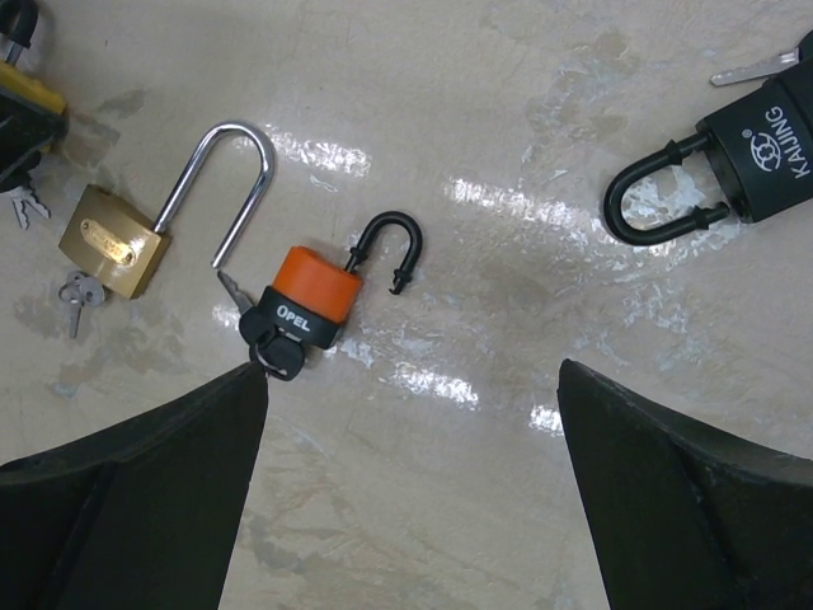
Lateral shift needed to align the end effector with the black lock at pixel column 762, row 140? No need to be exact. 6 inches right
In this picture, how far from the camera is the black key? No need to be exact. 11 inches
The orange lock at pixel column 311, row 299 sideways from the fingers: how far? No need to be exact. 2 inches left
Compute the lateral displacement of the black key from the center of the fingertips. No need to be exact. 3 inches left
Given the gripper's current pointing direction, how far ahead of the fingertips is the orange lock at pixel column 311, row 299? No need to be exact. 4 inches
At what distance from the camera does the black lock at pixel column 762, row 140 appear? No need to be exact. 8 inches
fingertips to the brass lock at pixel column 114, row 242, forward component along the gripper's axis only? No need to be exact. 5 inches
